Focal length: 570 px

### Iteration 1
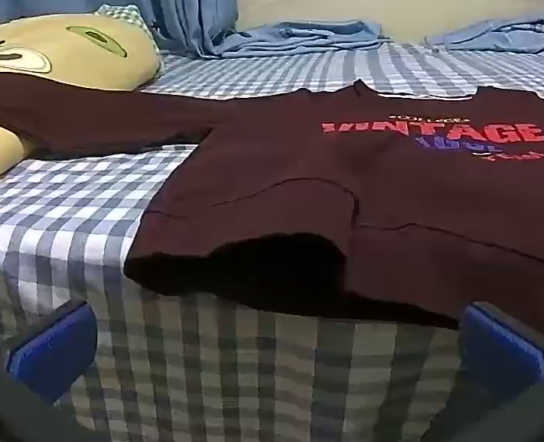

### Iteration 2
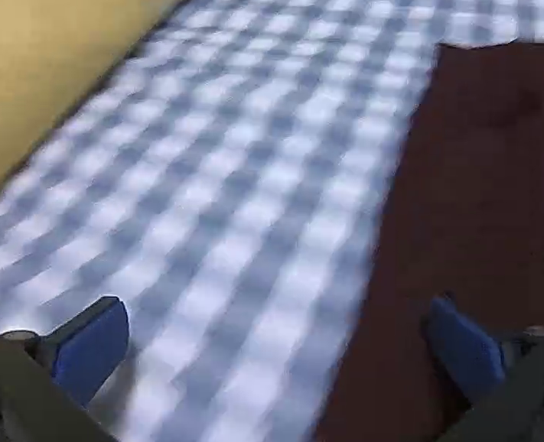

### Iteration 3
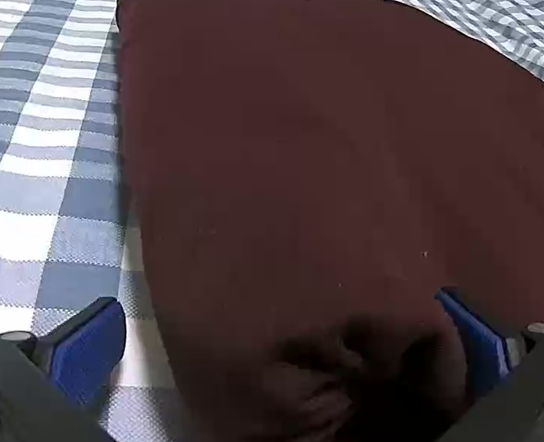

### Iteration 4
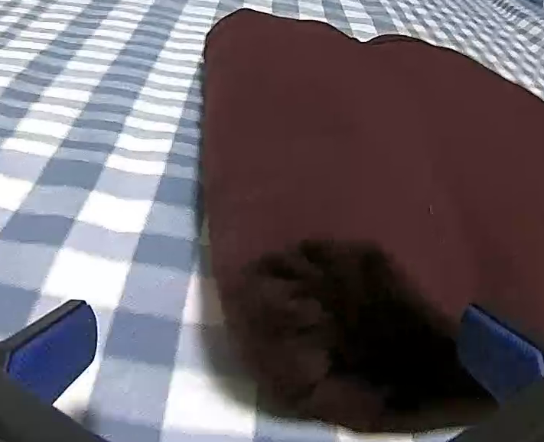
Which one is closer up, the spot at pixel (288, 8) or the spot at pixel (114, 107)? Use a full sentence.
Measured from the camera, the closer of the spot at pixel (288, 8) and the spot at pixel (114, 107) is the spot at pixel (114, 107).
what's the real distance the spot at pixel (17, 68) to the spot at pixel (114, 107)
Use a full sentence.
The direct distance between the spot at pixel (17, 68) and the spot at pixel (114, 107) works out to 3.6in.
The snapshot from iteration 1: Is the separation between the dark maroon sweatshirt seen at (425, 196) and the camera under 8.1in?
Nope.
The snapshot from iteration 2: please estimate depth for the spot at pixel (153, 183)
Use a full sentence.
The spot at pixel (153, 183) appears at a camera distance of 9.2in.
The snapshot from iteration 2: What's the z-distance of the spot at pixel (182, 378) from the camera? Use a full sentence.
From the lens, the spot at pixel (182, 378) is about 6.5in away.
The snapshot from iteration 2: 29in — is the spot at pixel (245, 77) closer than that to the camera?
Yep.
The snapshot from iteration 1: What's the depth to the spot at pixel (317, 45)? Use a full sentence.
The distance from the camera to the spot at pixel (317, 45) comes out to 64.8in.
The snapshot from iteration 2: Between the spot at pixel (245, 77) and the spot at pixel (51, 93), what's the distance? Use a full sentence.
The spot at pixel (245, 77) and the spot at pixel (51, 93) are 4.0in apart.
